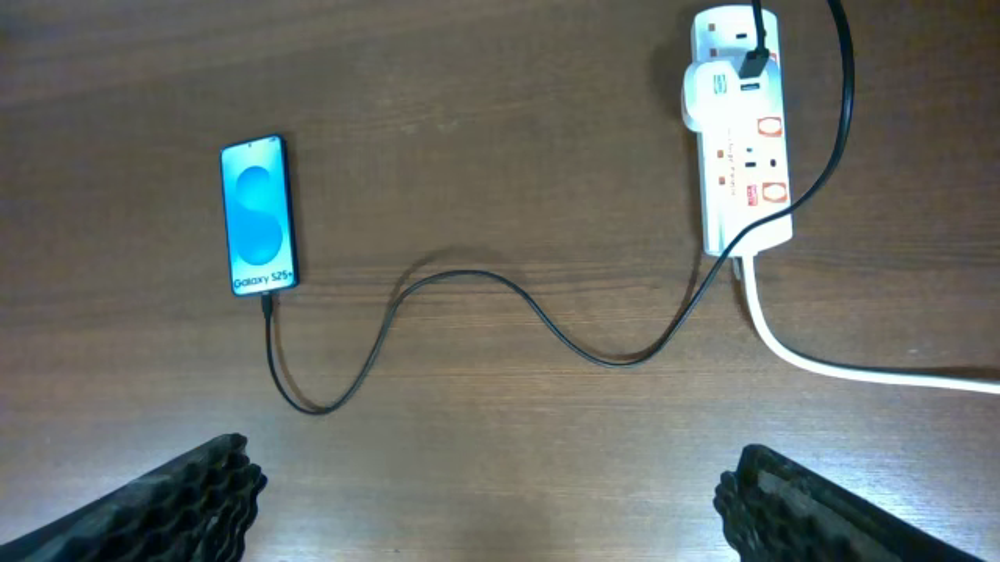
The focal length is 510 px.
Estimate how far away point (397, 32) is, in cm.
51.1
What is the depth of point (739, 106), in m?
0.38
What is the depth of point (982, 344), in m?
0.39
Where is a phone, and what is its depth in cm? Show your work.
Location: (255, 163)
Edges: (251, 141), (265, 291)
Size in the image = √((265 - 251)² + (291 - 141)²) = 151 px
Actual size ≈ 15.7 cm
Depth = focal length × actual size / size in the image = 510 × 15.7 / 151 = 53.0 cm
